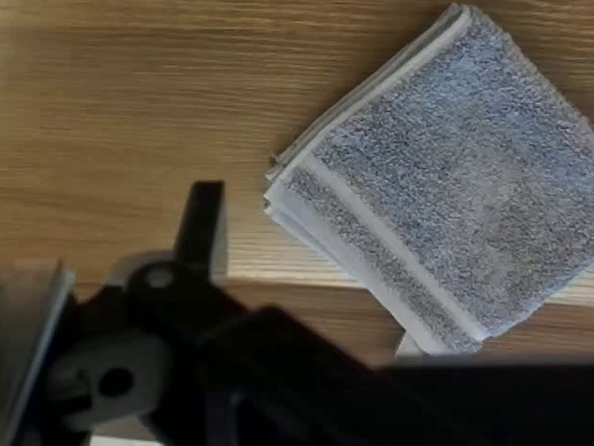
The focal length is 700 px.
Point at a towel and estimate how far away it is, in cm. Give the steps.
Pixel: (437, 183)
Opposite edges: (360, 281), (557, 93)
Apparent span = sqrt((557 - 360)^2 + (281 - 93)^2) = 272 px
Real span: about 17.0 cm
Depth = focal length * real span / apparent span = 700 * 17.0 / 272 = 43.8 cm
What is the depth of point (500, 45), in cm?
37.1
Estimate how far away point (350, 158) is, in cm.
42.0
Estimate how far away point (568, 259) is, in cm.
43.0
